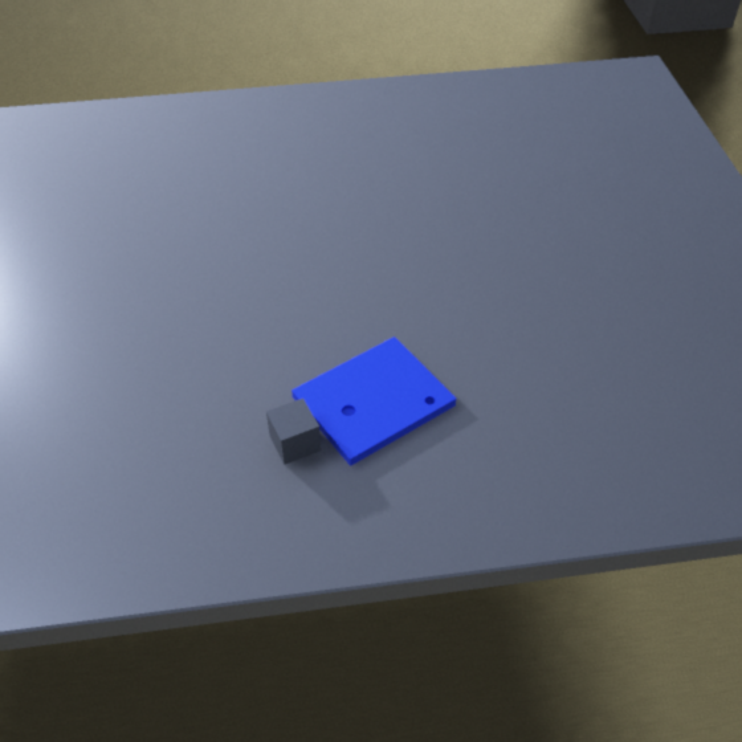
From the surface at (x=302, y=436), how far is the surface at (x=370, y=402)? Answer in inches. 3.2 in
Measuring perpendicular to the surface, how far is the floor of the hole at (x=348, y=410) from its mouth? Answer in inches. 0.2 in
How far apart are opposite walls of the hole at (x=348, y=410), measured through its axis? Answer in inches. 0.5 in
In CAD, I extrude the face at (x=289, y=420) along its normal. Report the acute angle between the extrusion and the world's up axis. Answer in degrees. 0 degrees
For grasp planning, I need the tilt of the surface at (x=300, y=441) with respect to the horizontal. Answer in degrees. 89 degrees
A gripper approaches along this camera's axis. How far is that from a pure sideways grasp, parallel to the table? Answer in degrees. 49 degrees
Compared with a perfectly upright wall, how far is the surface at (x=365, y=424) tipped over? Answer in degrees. 90 degrees
